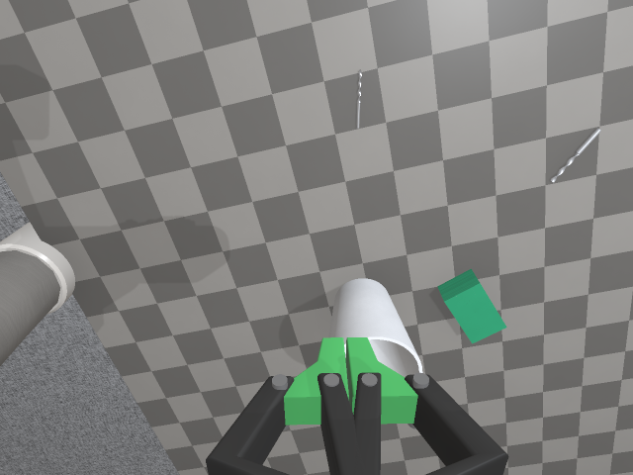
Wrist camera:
camera depth of point column 252, row 241: 44.4 cm.
the cup at column 374, row 321 / the block at column 471, row 306 distance: 12.8 cm.
point column 408, row 20 camera range: 34.9 cm.
depth to point column 133, row 439: 171.9 cm.
real distance point column 87, row 352 to point column 252, row 241: 136.8 cm.
distance from camera to the cup at column 374, row 321: 38.1 cm.
the block at column 471, row 306 distance from lens: 44.4 cm.
